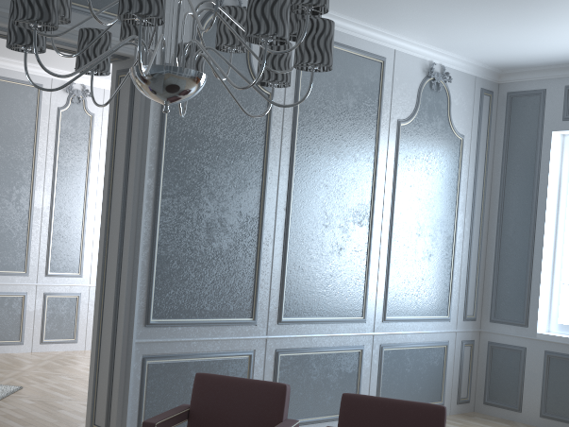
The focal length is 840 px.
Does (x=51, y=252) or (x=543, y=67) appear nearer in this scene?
(x=543, y=67)

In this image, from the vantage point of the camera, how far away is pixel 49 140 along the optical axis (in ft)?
26.5

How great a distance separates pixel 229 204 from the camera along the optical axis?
4.93 meters

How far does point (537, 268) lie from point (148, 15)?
5071mm

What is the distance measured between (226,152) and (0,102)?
3700mm

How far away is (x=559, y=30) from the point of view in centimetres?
548

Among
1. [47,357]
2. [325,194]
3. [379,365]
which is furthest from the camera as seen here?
[47,357]

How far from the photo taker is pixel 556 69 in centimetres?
649

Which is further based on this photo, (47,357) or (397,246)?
(47,357)

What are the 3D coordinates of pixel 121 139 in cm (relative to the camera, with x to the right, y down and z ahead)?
(-90, -41, 460)

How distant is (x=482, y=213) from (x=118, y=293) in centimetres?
338

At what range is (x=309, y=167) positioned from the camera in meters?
5.38

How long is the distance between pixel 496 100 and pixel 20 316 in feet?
15.6

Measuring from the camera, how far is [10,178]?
25.6 feet

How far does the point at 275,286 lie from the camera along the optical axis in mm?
5203

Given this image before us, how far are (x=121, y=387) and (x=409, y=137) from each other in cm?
283

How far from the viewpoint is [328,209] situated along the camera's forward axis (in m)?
5.52

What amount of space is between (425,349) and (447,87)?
1972 millimetres

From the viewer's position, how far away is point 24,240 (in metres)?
7.92

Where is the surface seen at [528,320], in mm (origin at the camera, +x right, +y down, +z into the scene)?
(1887, 829, 6505)

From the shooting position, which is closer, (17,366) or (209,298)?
(209,298)

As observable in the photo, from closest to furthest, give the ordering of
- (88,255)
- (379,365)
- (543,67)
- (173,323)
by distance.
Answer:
1. (173,323)
2. (379,365)
3. (543,67)
4. (88,255)

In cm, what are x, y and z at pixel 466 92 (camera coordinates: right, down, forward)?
(141, -94, 656)
